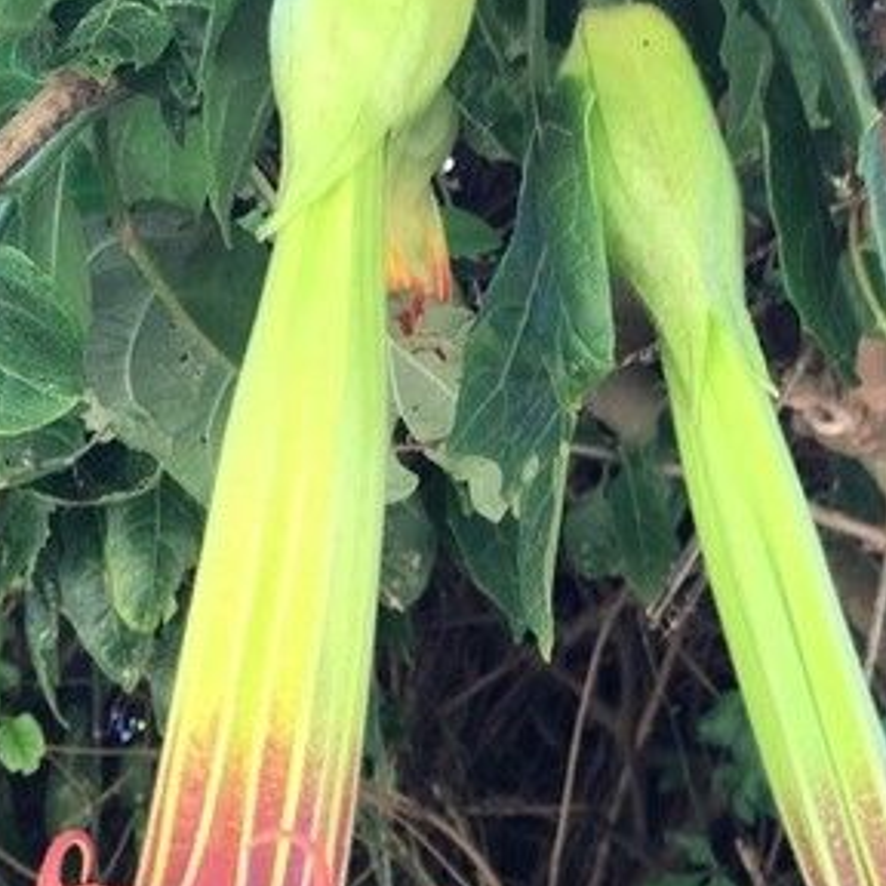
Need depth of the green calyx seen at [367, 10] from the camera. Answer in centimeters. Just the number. 51.8
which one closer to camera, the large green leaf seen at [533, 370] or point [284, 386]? point [284, 386]
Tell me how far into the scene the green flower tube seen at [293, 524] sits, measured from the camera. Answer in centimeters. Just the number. 48.8
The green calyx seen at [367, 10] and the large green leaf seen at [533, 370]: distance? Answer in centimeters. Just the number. 8.7
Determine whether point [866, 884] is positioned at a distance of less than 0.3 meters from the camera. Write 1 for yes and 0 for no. 0
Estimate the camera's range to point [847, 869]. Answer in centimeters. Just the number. 49.8
